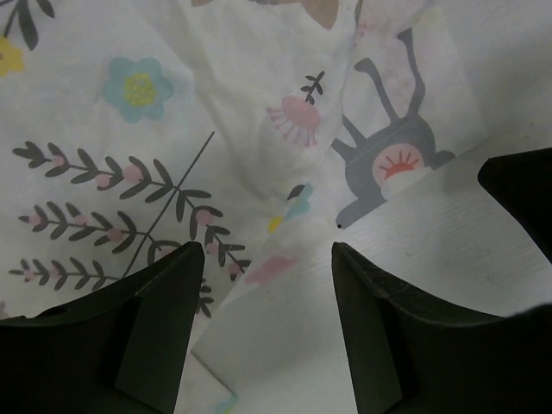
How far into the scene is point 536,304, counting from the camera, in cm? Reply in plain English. Point 536,304 lies at roughly 20.5 centimeters from the camera.
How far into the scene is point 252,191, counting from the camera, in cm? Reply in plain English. Point 252,191 lies at roughly 16.0 centimeters from the camera.
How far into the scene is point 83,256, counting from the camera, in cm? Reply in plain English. Point 83,256 lies at roughly 15.7 centimeters from the camera.
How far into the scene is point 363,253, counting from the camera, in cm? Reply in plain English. Point 363,253 lies at roughly 17.8 centimeters from the camera.
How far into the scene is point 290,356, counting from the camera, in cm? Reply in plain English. Point 290,356 lies at roughly 18.9 centimeters from the camera.
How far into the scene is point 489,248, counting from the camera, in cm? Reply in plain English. Point 489,248 lies at roughly 18.9 centimeters from the camera.
